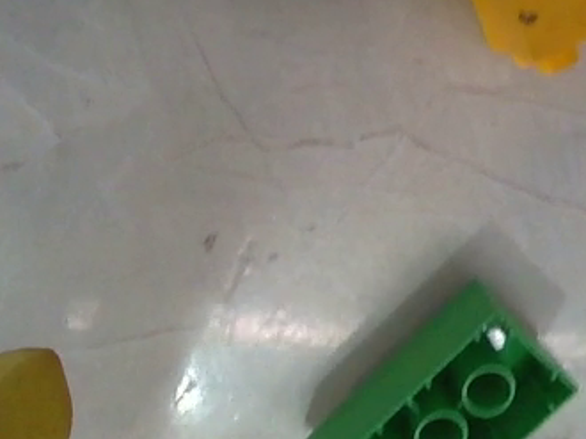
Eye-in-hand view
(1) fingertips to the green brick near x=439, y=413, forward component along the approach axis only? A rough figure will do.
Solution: about 5 cm
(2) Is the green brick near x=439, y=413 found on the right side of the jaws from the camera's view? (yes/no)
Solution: yes
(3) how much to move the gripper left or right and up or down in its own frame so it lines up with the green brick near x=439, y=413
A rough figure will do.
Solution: right by 2 cm and down by 6 cm
